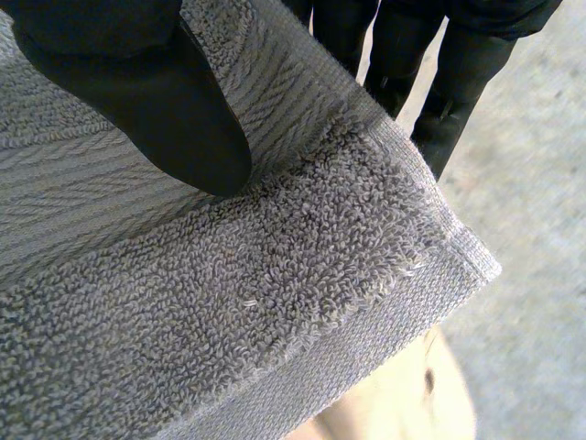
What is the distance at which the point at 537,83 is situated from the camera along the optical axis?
1.512ft

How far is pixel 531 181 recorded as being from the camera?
1.605ft

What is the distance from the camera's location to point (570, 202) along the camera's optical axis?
47.5 cm

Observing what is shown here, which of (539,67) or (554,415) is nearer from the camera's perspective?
(539,67)

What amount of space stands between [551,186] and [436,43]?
0.821 feet

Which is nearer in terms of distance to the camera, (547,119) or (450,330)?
(547,119)

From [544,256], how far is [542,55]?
0.877ft

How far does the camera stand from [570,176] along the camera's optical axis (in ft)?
1.536

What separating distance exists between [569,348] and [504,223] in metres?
0.204

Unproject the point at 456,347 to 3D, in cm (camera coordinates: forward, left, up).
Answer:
(59.0, -27.4, -21.5)

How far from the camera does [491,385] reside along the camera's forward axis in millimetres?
579

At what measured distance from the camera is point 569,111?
1.487ft

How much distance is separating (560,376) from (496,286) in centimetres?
16.0

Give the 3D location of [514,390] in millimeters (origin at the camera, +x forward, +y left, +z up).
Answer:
(565, -354, -273)

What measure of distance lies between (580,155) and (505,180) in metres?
0.087

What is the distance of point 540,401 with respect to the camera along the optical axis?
551 mm

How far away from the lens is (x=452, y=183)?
0.534 metres

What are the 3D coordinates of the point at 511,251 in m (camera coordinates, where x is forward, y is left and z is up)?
(0.521, -0.322, -0.050)

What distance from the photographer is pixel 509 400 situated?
572mm

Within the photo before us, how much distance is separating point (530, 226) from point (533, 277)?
0.075 meters
